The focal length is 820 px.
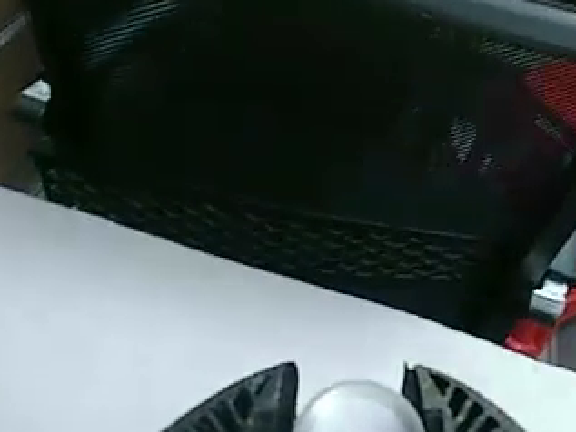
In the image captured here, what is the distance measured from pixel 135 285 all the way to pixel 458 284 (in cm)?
32.5

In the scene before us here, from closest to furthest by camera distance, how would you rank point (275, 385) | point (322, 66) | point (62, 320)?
point (275, 385) < point (62, 320) < point (322, 66)

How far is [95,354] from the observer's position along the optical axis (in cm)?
44.7

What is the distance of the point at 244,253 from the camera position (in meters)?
0.717

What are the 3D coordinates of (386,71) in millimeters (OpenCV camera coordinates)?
(65, -96, 546)

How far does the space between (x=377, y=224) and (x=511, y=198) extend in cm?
11.1

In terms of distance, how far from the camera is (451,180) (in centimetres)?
62.3

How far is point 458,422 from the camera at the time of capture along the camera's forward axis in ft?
0.379

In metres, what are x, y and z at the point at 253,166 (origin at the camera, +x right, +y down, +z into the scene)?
(-0.027, -0.039, 0.647)

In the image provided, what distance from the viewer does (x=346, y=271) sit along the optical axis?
71.4 cm

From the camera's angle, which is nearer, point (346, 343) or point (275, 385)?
point (275, 385)

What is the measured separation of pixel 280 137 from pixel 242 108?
0.035 m

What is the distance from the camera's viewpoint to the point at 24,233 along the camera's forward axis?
503mm

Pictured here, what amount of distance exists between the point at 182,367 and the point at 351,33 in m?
0.232

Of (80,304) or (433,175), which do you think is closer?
(80,304)

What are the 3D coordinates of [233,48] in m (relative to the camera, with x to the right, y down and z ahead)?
(-0.036, -0.112, 0.561)

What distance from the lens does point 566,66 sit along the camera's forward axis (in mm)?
522

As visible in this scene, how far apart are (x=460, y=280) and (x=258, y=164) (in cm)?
20.8

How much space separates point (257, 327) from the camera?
0.480 metres

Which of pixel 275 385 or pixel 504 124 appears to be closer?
pixel 275 385

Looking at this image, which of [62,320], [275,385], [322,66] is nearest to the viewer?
[275,385]

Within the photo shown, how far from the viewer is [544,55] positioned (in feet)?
1.692

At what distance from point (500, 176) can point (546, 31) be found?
0.169 meters
